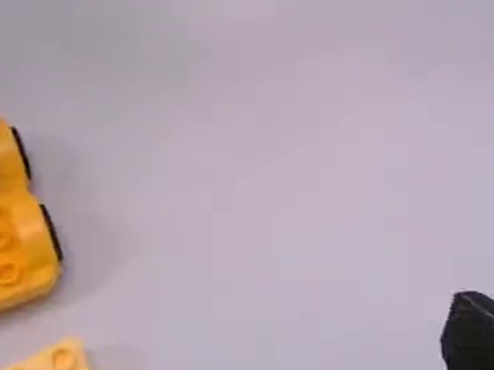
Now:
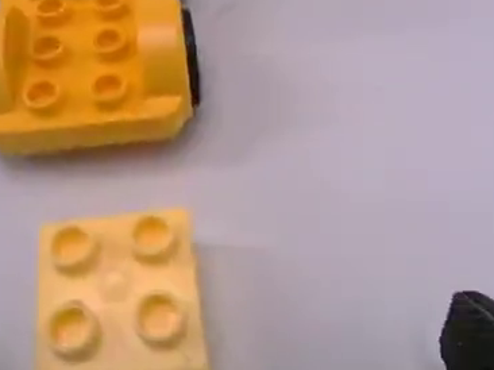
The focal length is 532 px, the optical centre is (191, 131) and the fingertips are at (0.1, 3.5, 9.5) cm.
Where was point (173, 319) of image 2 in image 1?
out of view
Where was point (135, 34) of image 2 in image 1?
[16, 232]
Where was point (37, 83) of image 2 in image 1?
out of view
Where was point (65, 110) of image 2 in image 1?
out of view
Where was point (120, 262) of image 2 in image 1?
out of view
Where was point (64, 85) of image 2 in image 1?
out of view
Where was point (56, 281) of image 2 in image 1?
out of view
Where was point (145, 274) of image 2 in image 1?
out of view
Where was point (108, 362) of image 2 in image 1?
out of view
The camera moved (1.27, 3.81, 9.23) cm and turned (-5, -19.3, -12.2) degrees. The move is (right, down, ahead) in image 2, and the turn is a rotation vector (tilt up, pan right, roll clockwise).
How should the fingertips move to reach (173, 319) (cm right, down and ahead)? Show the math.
Same point in image 1: out of view, so can't triangulate
Depth by eye ≈ 9.8 cm
Right of the camera = (x - centre x) * depth / focal length = (173 - 191) * 9.8 / 532 = -0.3 cm
Down from the camera = (y - centre y) * depth / focal length = (319 - 131) * 9.8 / 532 = 3.5 cm
From the fingertips = (right, down, depth) - fingertips = (-0.3, 3.5, 9.8) - (0.1, 3.5, 9.5) = (-0.4, 0.0, 0.3) cm
Between the fingers? yes
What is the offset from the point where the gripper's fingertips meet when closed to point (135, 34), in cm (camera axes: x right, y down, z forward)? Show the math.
Same point in image 1: (16, 232)
Lens distortion: small
With the camera's turn undone = (16, 232) rotated by (5, 19.3, 12.2) degrees = (190, 162)
Parallax in y = 162 - 34 = 128 px
Pixels from centre = 162 - 131 = 31 px
Depth = (focal length * move down - pixels from centre * move ahead) / parallax = (532 * 3.81 - 31 * 9.23) / 128 = (2026.92 - 286.13) / 128 = 1740.79 / 128 = 13.6 cm
Right of the camera = (x - centre x) * depth / focal length = (135 - 191) * 13.6 / 532 = -1.4 cm
Down from the camera = (y - centre y) * depth / focal length = (34 - 131) * 13.6 / 532 = -2.5 cm
From the fingertips = (right, down, depth) - fingertips = (-1.4, -2.5, 13.6) - (0.1, 3.5, 9.5) = (-1.5, -6.0, 4.1) cm
Between the fingers? no
